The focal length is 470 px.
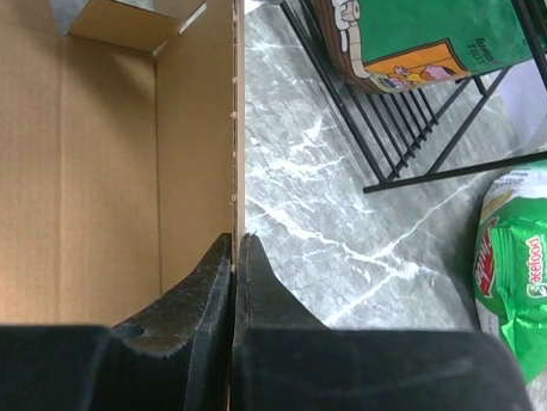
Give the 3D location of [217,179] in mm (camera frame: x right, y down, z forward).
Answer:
(-22, -10, 185)

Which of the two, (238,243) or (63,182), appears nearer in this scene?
(238,243)

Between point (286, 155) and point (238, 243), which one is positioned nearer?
point (238, 243)

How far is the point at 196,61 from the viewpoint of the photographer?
0.675ft

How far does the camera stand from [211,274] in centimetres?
10.6

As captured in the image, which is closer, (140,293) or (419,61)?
(140,293)

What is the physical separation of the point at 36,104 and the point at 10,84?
1.4 centimetres

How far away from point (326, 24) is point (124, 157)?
0.164 metres

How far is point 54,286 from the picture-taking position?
205mm

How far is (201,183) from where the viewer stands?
200mm

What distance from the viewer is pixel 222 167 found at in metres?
0.180

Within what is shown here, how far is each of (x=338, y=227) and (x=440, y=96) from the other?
18.3 centimetres

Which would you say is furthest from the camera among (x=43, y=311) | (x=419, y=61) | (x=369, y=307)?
(x=369, y=307)

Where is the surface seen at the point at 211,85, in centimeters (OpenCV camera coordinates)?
(-2.5, -5.0, 19.1)

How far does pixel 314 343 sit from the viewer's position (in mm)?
34

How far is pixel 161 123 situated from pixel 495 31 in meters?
0.185

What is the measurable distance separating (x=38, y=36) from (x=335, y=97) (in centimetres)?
19.8

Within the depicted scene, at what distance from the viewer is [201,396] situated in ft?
0.199

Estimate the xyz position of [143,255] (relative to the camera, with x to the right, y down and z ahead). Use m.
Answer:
(-0.065, 0.025, 0.234)

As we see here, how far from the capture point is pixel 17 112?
202mm

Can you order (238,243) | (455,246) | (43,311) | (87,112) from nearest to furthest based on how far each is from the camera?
(238,243)
(43,311)
(87,112)
(455,246)

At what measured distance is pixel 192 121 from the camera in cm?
20.7

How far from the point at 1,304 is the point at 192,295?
138 millimetres
